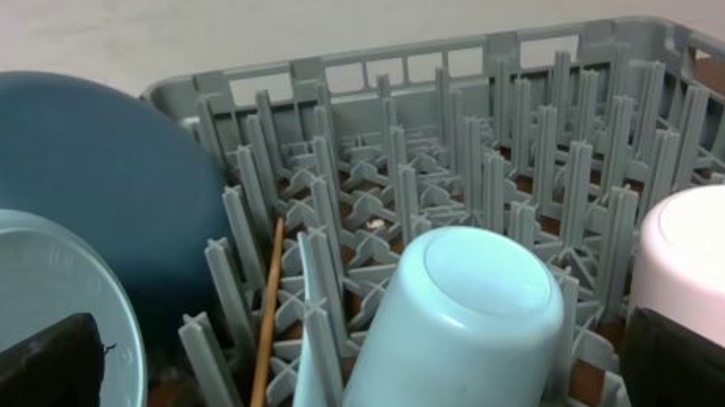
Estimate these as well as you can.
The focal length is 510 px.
Operator: After a 80 centimetres push forward along its pointing axis, is the end effector still shy of the grey lattice dishwasher rack seen at (426, 137)?
Robot: no
Operator: Relative to the hand, does the grey lattice dishwasher rack seen at (426, 137) fall on the left or right?
Robot: right
